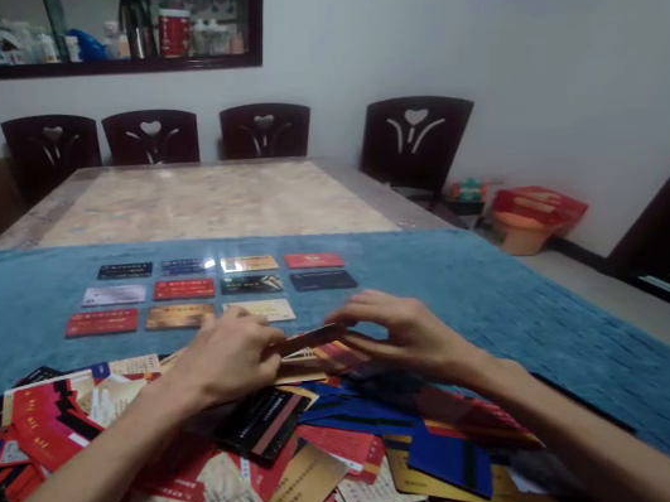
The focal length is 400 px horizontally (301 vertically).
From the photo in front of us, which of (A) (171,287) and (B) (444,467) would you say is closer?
(B) (444,467)

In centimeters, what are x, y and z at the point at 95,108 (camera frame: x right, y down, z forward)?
(-101.0, -82.9, 157.3)

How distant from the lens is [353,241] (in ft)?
2.521

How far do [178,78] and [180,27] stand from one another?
0.736 ft

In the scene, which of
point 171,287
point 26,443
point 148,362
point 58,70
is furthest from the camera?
point 58,70

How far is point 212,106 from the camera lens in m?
1.752

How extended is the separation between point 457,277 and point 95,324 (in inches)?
20.54

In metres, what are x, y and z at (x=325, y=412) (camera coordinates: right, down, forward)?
(-0.006, 0.183, 0.337)

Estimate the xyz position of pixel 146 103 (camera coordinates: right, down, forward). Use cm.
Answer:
(-79.1, -84.9, 162.6)

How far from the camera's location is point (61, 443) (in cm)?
25.9

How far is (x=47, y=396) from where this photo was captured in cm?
30.9

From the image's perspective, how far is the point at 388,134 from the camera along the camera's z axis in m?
1.968

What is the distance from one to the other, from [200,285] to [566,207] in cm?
223.1

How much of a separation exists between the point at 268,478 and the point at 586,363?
0.370 meters

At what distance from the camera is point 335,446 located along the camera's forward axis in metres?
0.306

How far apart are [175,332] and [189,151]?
158.8cm

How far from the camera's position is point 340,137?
77.65 inches

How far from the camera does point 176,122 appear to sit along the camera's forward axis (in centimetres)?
171.2

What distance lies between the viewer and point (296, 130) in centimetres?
191.0

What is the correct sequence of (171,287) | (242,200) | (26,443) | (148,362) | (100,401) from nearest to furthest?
(26,443)
(100,401)
(148,362)
(171,287)
(242,200)

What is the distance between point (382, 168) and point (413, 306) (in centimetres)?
180.0

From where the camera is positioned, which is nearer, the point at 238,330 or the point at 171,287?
the point at 238,330

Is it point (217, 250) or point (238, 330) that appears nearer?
point (238, 330)
